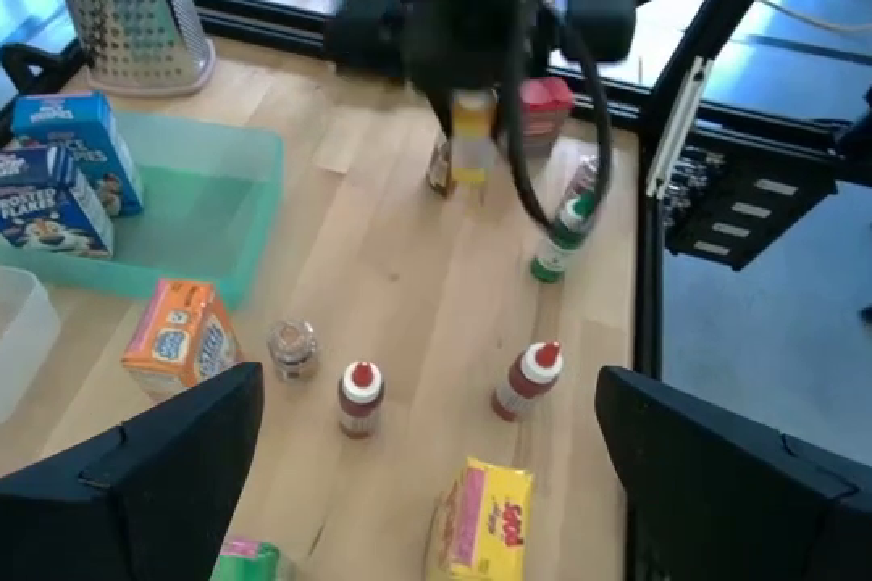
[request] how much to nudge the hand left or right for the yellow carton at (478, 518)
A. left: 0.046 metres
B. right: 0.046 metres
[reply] B
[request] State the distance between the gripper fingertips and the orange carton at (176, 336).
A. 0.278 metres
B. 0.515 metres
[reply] A
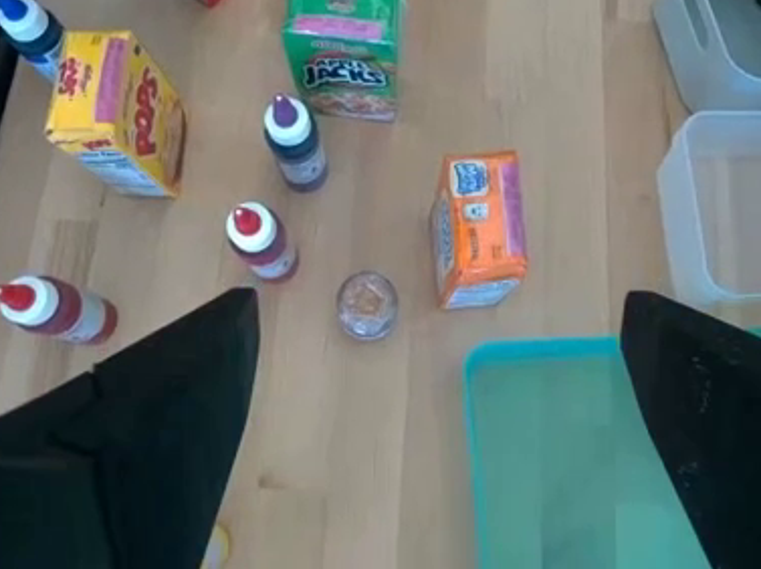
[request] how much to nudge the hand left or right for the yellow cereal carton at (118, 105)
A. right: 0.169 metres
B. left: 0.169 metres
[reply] B
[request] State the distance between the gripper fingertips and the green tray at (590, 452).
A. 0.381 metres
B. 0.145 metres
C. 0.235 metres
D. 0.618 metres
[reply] A
